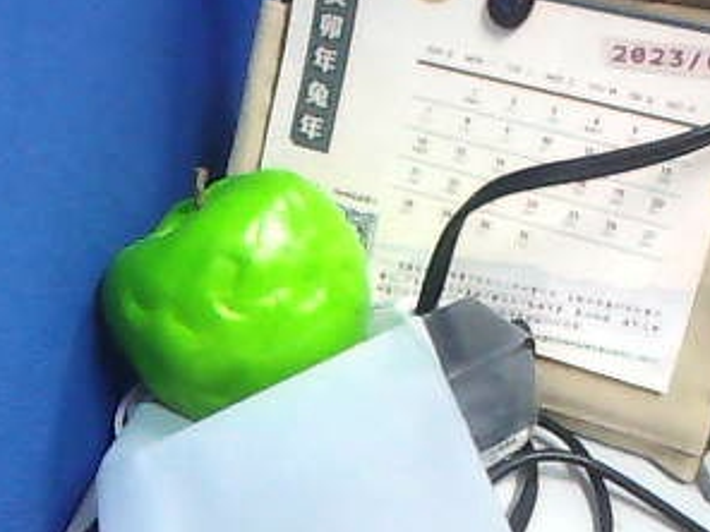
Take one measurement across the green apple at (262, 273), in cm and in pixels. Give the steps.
Physical span ≈ 8.0 cm
Edges: (115, 345), (355, 229)
Apparent span = √((355 - 115)² + (345 - 229)²) = 267 px
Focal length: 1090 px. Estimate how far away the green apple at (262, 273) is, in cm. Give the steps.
Distance from the camera = focal length × physical span / apparent span = 1090 × 8.0 / 267 = 32.7 cm
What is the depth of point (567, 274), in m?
0.355
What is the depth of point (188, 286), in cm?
31.1
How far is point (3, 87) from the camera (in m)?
0.264
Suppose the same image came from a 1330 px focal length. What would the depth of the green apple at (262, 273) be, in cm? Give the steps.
Distance from the camera = focal length × physical span / apparent span = 1330 × 8.0 / 267 = 39.9 cm
